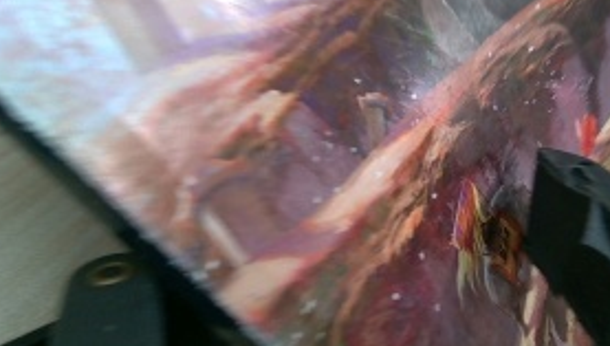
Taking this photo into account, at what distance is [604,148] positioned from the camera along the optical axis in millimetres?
112

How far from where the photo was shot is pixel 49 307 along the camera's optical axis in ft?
0.346

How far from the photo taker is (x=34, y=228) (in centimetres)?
11.2

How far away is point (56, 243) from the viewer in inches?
4.41

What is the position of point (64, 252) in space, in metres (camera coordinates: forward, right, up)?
(0.111, -0.052, -0.017)

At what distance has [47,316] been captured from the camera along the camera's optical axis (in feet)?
0.344

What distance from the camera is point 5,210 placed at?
11.2cm

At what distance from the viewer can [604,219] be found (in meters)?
0.065

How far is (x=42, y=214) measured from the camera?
0.114 m

